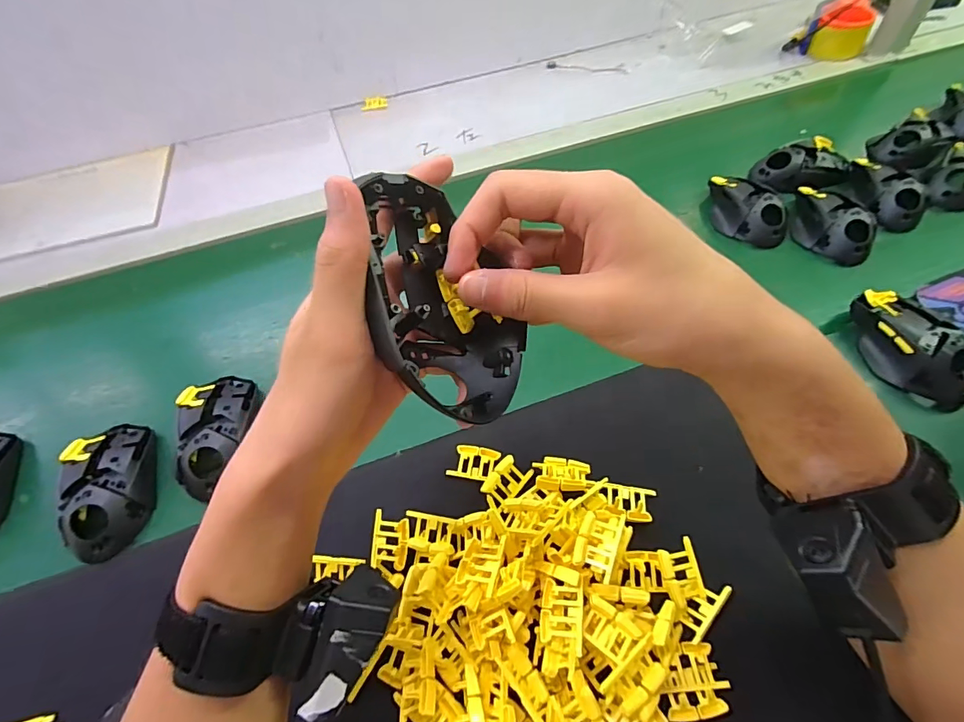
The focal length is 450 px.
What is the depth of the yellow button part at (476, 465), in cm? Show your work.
Edges: (456, 448), (501, 458)
True size ~ 3.8 cm
Apparent size = sqrt((501 - 456)**2 + (458 - 448)**2) = 46 px
Distance = focal length * true size / apparent size = 450 * 3.8 / 46 = 37.2 cm
